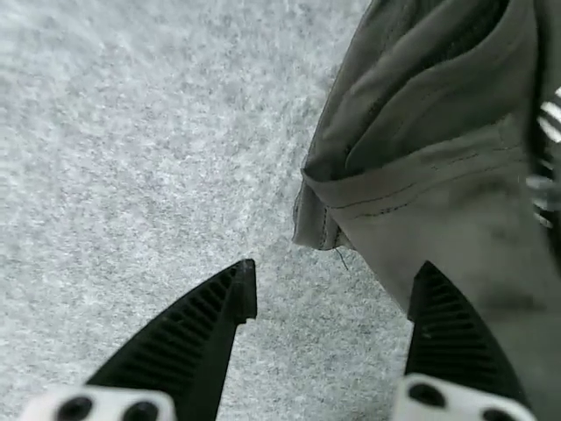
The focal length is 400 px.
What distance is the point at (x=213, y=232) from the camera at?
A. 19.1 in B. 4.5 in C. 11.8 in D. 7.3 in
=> D.
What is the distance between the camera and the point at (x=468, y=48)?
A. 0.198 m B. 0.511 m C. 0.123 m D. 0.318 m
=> C.
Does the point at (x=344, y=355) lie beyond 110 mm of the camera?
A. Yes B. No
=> A.
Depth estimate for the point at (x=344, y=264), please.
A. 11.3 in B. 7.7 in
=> B.
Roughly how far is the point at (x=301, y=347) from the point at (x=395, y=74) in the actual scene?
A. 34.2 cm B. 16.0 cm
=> B.
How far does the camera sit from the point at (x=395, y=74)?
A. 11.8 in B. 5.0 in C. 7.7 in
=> B.
